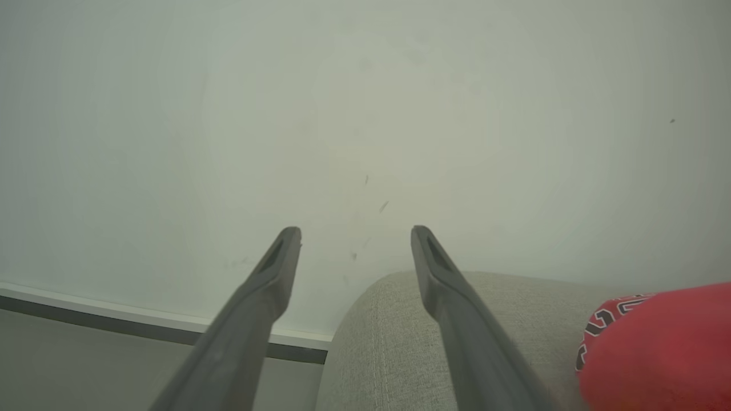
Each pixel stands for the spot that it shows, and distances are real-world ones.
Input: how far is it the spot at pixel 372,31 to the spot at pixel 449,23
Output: 9.3 centimeters.
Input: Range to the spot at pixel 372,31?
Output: 33.5 centimeters.
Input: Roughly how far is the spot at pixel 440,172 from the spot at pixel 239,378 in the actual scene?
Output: 37.8 centimeters.
